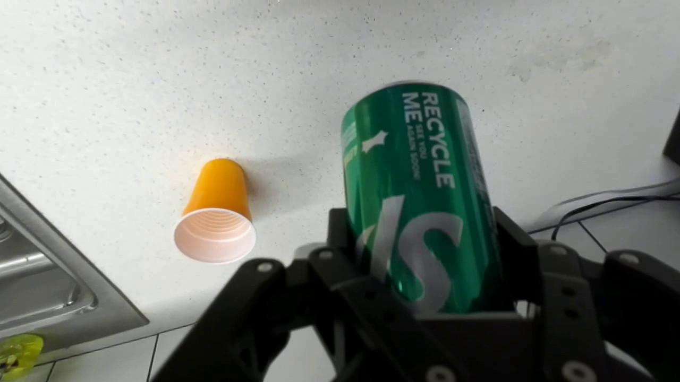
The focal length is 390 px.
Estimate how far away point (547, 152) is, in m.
0.600
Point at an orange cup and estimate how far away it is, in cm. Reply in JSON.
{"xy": [219, 183], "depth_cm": 46.2}
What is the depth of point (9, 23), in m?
0.379
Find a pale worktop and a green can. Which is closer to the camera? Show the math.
Pale worktop: at (297, 106), depth ≈ 48.4 cm
Green can: at (420, 159), depth ≈ 13.6 cm
Compare the depths: 13.6 < 48.4
Closer to the camera: green can
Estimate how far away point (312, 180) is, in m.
0.560
